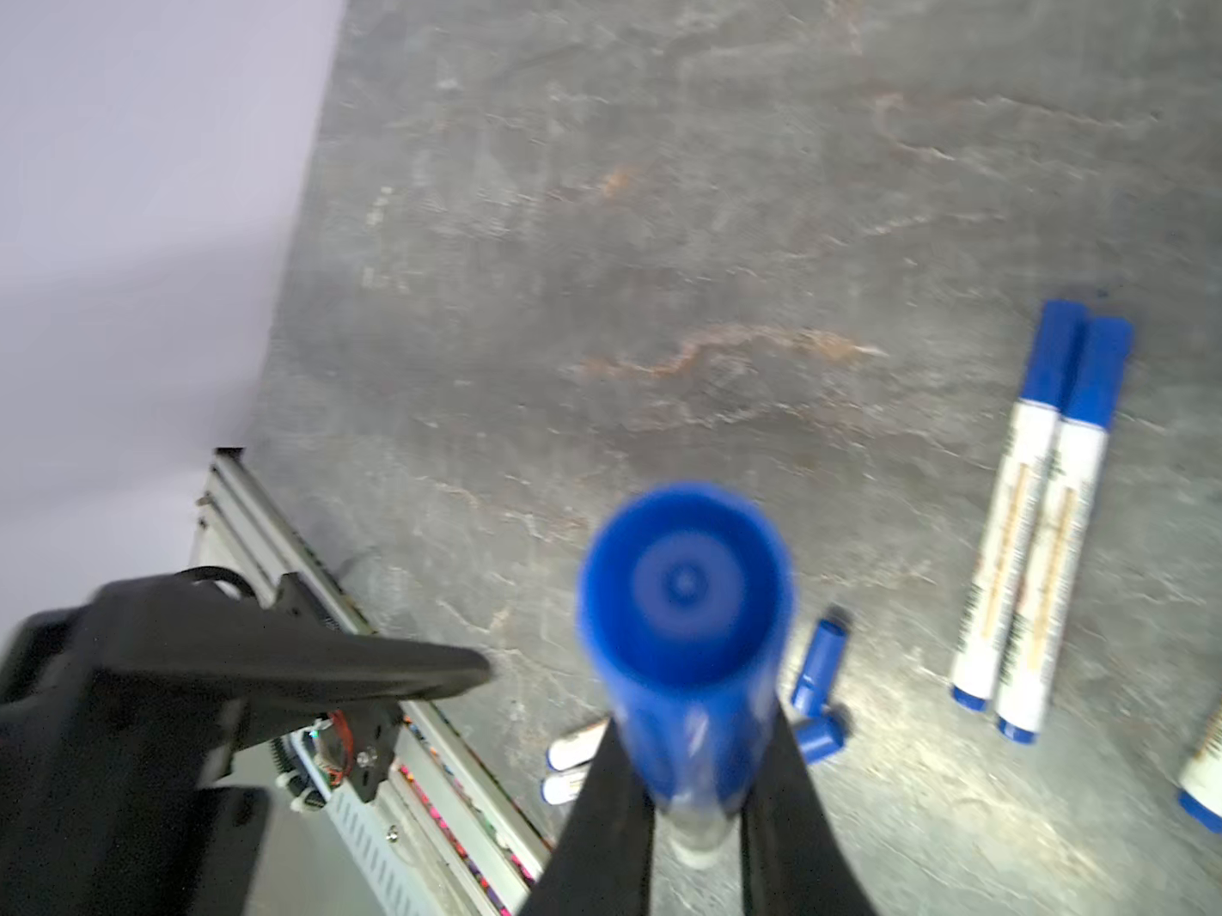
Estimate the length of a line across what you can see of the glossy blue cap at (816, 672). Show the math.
Physical size ≈ 3.8 cm
Edges: (803, 716), (833, 622)
Size in pixels = √((833 − 803)² + (716 − 622)²) = 99 px
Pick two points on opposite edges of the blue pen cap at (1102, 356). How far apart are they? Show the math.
Physical size ≈ 3.4 cm
Edges: (1085, 422), (1113, 318)
Size in pixels = √((1113 − 1085)² + (422 − 318)²) = 108 px
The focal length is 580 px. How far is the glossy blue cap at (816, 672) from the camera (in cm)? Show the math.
Depth = focal length × physical size / size in pixels = 580 × 3.8 / 99 = 22.3 cm
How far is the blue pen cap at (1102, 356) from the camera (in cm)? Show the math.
Depth = focal length × physical size / size in pixels = 580 × 3.4 / 108 = 18.3 cm
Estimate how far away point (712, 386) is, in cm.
28.8
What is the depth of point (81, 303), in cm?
50.7
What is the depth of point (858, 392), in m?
0.247
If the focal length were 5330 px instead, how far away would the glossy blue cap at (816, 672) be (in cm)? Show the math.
Depth = focal length × physical size / size in pixels = 5330 × 3.8 / 99 = 204.6 cm
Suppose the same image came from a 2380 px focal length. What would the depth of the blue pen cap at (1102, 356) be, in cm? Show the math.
Depth = focal length × physical size / size in pixels = 2380 × 3.4 / 108 = 74.9 cm
